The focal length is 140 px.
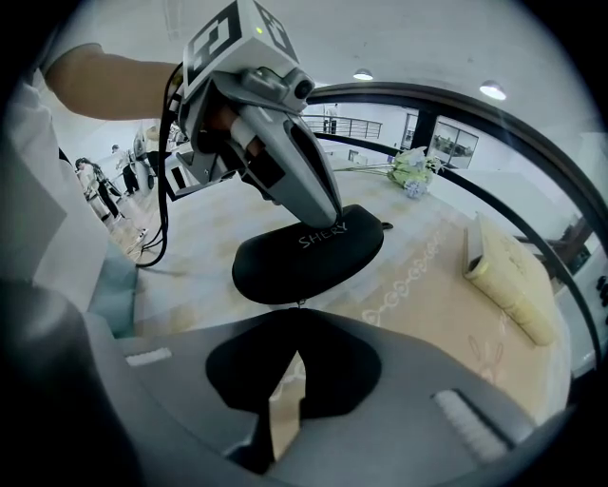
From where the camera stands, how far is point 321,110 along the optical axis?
395.4cm

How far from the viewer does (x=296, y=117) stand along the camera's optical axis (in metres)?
0.113

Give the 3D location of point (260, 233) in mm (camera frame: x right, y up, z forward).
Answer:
(-58, 8, 197)

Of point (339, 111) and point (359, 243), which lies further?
point (339, 111)

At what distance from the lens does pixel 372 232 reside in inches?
5.10

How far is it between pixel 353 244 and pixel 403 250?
110mm

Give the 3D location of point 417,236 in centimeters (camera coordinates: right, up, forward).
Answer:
(17.6, 0.4, 18.3)

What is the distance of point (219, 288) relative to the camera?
136mm

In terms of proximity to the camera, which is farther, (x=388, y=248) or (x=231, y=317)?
(x=388, y=248)

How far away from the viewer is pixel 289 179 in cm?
8.7

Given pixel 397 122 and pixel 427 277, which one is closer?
pixel 427 277

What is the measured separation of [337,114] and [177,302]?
6.100m

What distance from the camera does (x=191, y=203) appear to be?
27.9 cm

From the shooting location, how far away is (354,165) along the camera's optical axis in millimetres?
413

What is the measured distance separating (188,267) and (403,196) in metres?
0.407

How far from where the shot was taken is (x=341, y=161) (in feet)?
1.457

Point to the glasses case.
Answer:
[304, 258]

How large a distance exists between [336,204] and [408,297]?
12.0cm
